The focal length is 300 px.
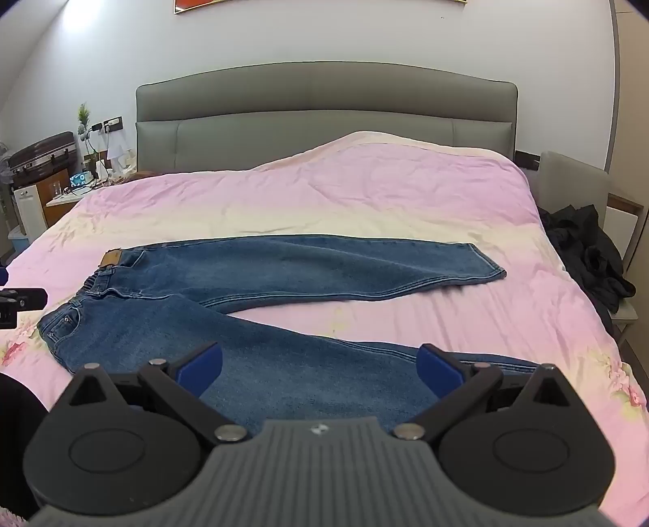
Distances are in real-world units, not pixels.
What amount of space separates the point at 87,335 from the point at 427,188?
3.180 feet

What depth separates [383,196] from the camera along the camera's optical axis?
87.8 cm

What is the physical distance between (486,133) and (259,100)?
1.08 metres

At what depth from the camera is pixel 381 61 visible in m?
1.22

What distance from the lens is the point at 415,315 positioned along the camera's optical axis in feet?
1.63

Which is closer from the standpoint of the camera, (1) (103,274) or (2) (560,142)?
(1) (103,274)

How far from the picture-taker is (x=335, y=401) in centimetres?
36.0

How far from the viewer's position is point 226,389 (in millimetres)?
367

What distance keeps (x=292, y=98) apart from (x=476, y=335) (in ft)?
4.24

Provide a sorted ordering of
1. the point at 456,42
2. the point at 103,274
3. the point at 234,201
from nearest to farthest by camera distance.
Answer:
the point at 103,274 < the point at 234,201 < the point at 456,42

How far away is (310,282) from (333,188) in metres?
0.47

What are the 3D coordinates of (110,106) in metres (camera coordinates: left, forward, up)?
(1.468, 1.463, 1.158)

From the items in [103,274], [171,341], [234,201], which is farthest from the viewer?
[234,201]

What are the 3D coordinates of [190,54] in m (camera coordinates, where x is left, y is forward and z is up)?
(0.766, 1.283, 1.270)

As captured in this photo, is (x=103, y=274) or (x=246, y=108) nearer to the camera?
(x=103, y=274)

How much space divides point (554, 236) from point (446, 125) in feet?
2.26

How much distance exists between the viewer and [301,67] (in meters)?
1.21

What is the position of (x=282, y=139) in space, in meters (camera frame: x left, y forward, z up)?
(0.181, 1.283, 0.619)

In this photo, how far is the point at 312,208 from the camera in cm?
82.8

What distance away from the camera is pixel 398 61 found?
1203 mm

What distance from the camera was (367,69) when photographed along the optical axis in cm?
116.7

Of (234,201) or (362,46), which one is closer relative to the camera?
(234,201)

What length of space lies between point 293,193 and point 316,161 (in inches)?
9.46
